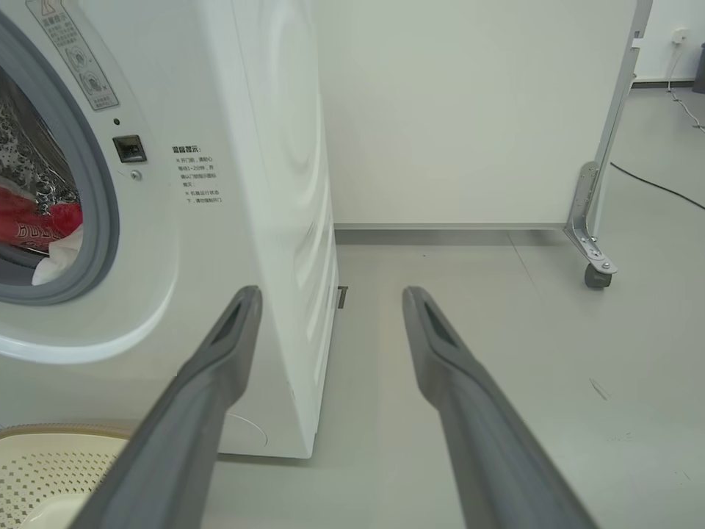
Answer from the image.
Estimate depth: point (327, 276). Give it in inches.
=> Roughly 27.7 in.
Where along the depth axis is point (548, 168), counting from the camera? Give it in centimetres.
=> Roughly 86.3 cm.
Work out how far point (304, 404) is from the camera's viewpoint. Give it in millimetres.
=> Roughly 464 mm.
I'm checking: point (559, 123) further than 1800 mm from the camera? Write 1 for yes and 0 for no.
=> 0
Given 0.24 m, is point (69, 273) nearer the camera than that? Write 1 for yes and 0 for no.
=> 0
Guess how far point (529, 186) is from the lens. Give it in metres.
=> Roughly 0.885 m.
